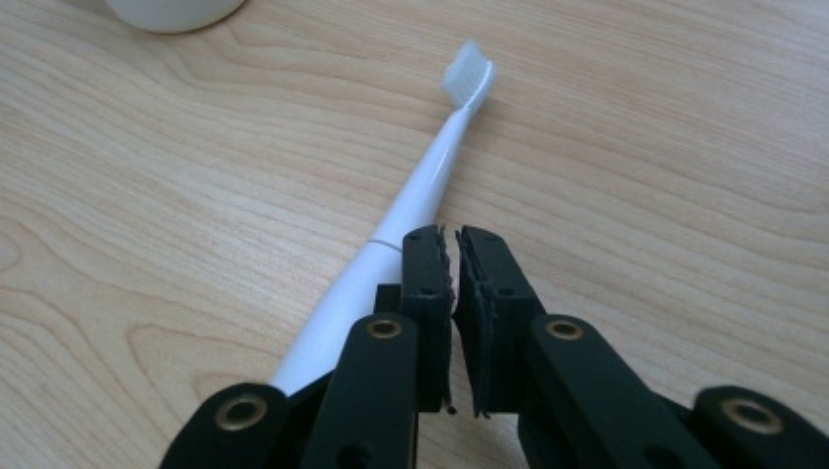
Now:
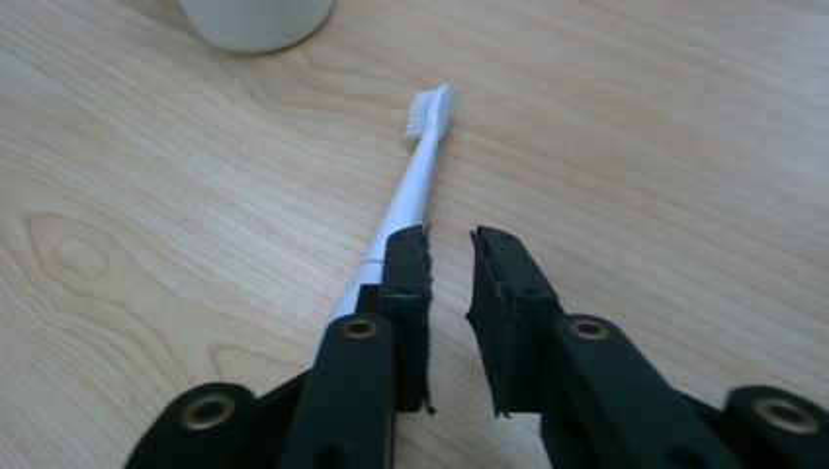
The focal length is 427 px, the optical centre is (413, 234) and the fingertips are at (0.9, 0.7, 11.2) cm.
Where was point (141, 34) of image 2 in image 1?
[61, 22]
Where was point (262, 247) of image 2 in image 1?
[183, 223]
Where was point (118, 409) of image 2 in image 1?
[26, 399]
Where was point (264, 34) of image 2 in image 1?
[184, 12]
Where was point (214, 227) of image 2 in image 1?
[133, 208]
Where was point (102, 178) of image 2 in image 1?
[16, 168]
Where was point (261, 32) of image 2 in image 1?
[180, 10]
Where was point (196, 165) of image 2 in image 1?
[115, 147]
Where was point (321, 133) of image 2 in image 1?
[246, 107]
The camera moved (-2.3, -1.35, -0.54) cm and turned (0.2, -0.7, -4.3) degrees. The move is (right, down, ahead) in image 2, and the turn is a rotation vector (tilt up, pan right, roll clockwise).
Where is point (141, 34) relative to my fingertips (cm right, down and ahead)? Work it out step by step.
In image 1: (61, 22)
Lens distortion: small
With the camera's turn undone = (61, 22) rotated by (-0.2, 0.7, 4.3) degrees = (87, 1)
Disparity in x = 87 - 141 = -54 px
Pixels from centre = 87 - 413 = -326 px
Depth = (focal length * move right - pixels from centre * move ahead) / disparity = (427 * (-2.3) - (-326) * (-0.54)) / (-54) = (-982.1 - 176.04) / (-54) = -1158.14 / (-54) = 21.4 cm
Right of the camera ≈ -13.8 cm
Down from the camera ≈ -10.2 cm
From the fingertips = (right, down, depth) - fingertips = (-13.8, -10.2, 21.4) - (0.9, 0.7, 11.2) = (-14.7, -10.9, 10.2) cm
Between the fingers? no
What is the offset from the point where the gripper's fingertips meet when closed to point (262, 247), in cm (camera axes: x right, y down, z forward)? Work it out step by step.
In image 1: (183, 223)
Lens distortion: small
With the camera's turn undone = (183, 223) rotated by (-0.2, 0.7, 4.3) degrees = (191, 208)
Disparity in x = 191 - 262 = -71 px
Pixels from centre = 191 - 413 = -222 px
Depth = (focal length * move right - pixels from centre * move ahead) / disparity = (427 * (-2.3) - (-222) * (-0.54)) / (-71) = (-982.1 - 119.88) / (-71) = -1101.98 / (-71) = 15.5 cm
Right of the camera = (x - centre x) * depth / focal length = (262 - 413) * 15.5 / 427 = -5.5 cm
Down from the camera = (y - centre y) * depth / focal length = (247 - 234) * 15.5 / 427 = 0.5 cm
From the fingertips = (right, down, depth) - fingertips = (-5.5, 0.5, 15.5) - (0.9, 0.7, 11.2) = (-6.4, -0.2, 4.3) cm
Between the fingers? no
